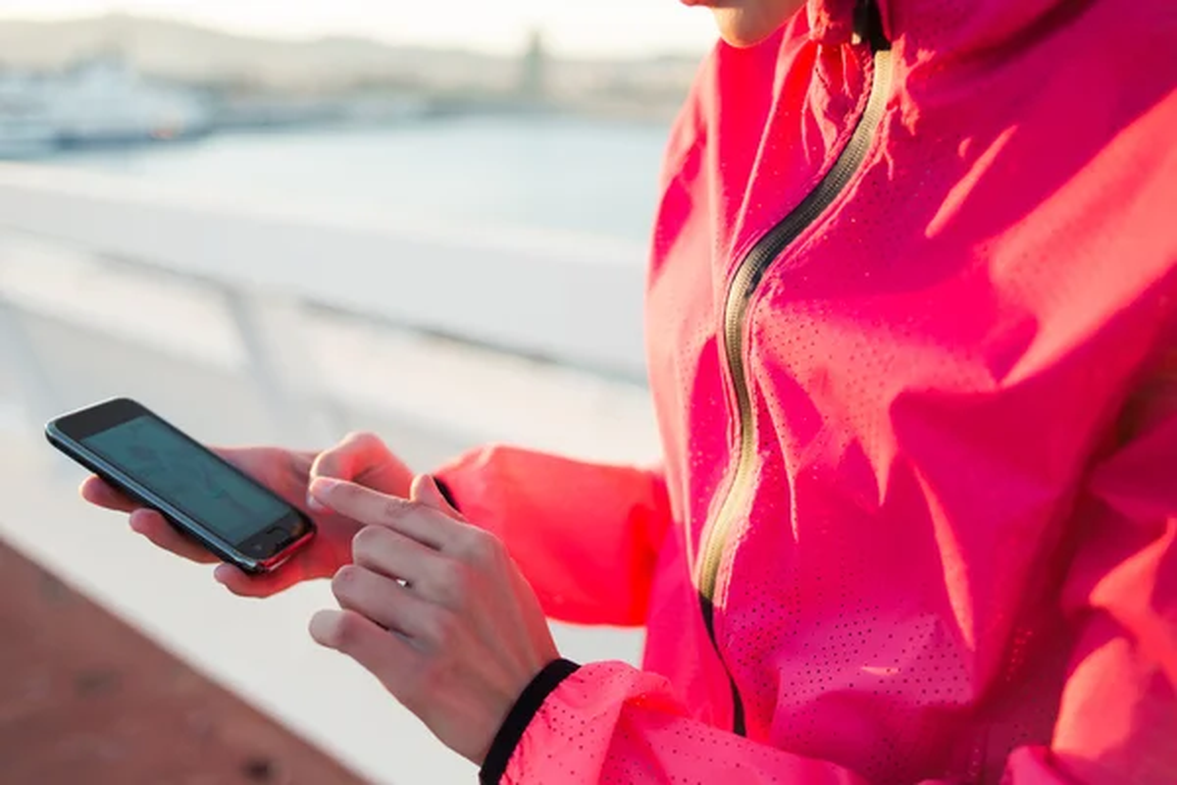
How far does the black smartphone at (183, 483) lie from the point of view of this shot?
65.6 cm

